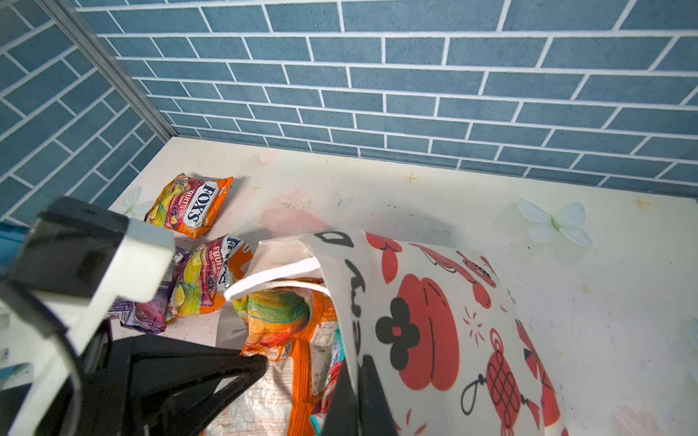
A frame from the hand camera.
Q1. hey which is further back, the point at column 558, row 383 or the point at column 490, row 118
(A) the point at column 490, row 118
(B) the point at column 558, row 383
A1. A

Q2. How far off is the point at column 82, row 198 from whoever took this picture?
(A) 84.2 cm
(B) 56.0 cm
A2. B

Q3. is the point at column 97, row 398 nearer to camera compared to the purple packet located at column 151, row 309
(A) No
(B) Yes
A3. B

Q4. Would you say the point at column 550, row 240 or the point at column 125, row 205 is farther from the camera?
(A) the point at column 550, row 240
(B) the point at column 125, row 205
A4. B

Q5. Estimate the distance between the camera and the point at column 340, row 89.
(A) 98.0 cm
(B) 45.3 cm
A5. B

